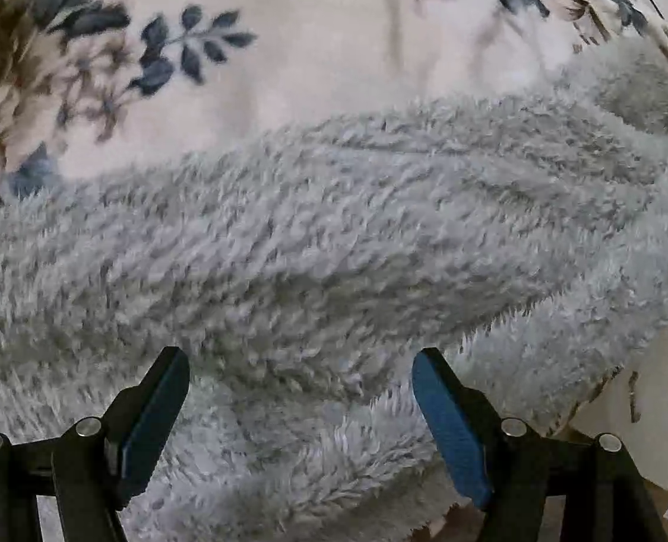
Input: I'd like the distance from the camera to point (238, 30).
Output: 121 mm.
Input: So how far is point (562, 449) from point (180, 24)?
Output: 195 mm.
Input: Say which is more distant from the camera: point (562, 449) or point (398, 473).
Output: Point (398, 473).
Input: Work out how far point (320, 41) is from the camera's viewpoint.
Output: 126 mm.
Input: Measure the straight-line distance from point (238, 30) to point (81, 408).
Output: 174 mm.
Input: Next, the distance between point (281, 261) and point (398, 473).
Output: 104 mm.
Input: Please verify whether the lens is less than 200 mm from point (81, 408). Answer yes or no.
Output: Yes.
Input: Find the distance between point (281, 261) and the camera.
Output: 129 mm.
